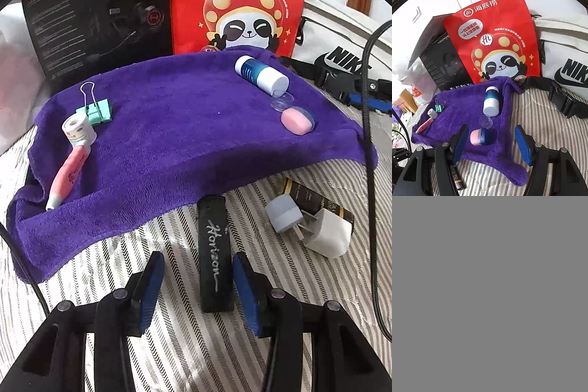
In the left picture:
Operator: What is the depth value of the dark tube at (311, 196)?
Robot: About 137 mm
Operator: Guess how far the white plug at (329, 232) is from the lens.
Robot: About 108 mm
Operator: Quick one: depth of the point at (115, 156)?
Robot: About 167 mm
Operator: Judging by depth only, is the point at (153, 281) nearer to the viewer than the point at (288, 147)?
Robot: Yes
Operator: Tell me the distance between the camera and the point at (211, 221).
Robot: About 125 mm
Operator: depth of the point at (140, 217)
Robot: About 130 mm
Operator: I need to know: is the point at (255, 130) over 84 mm from the camera?
Robot: Yes
Operator: distance from camera to the point at (109, 166)?
Robot: About 161 mm
